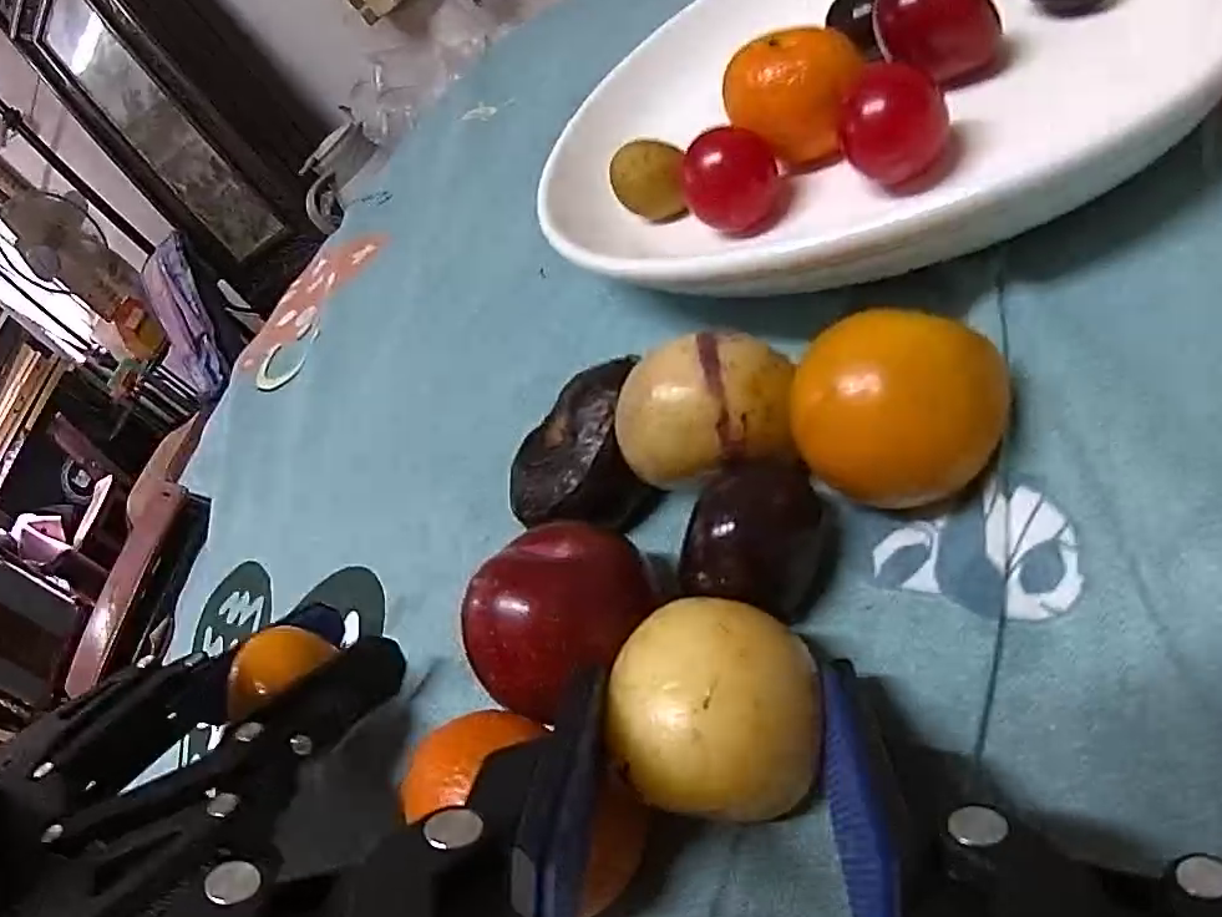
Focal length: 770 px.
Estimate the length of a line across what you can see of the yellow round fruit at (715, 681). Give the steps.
Real size ~ 3.6 cm
Edge pixels: (715, 597), (715, 821)
Size in the image = 821 - 597 = 224 px
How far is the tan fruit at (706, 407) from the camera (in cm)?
15.4
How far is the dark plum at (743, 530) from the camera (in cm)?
14.3
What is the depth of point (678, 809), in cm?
11.3
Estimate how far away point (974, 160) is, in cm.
18.4
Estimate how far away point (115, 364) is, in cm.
260.1
